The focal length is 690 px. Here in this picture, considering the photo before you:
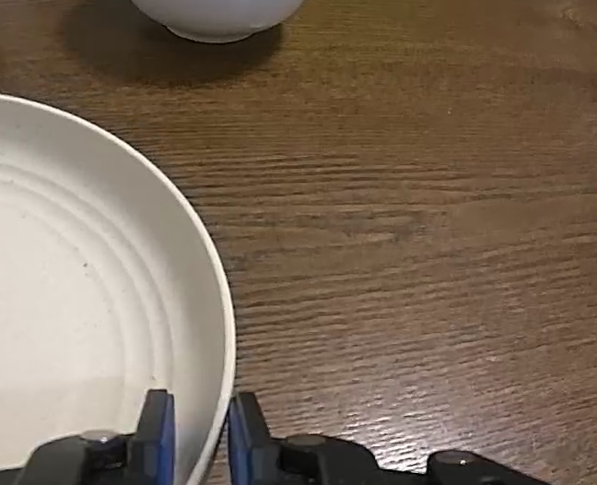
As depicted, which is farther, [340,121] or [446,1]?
[446,1]

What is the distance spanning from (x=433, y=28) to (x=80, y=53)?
22.1cm

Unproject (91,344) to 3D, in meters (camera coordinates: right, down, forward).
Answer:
(-0.056, 0.028, 0.178)

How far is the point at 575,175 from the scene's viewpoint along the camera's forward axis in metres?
0.336

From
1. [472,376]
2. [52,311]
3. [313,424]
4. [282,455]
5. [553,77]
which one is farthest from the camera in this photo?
[553,77]

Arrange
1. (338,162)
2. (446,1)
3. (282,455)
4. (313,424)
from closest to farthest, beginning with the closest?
(282,455) < (313,424) < (338,162) < (446,1)

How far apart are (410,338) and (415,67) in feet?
0.627

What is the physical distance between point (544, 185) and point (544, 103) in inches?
3.13

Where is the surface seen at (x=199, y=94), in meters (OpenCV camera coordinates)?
(-0.047, -0.072, 0.326)

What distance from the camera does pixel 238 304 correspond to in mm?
242

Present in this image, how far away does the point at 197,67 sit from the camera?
0.342 meters

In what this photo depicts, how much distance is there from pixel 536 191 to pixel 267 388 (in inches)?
6.90

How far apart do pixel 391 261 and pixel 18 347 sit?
149mm

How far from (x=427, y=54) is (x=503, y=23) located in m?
0.096

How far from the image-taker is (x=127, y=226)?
19.6 cm

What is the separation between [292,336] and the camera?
0.237m

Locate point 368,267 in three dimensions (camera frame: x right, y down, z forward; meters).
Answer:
(0.027, 0.010, 0.265)

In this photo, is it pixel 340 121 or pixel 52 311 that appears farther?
pixel 340 121

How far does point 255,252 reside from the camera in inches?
10.27

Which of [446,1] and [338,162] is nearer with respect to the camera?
[338,162]

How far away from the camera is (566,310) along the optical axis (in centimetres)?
26.9

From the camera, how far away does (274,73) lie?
13.72 inches

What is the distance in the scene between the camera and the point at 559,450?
222 millimetres
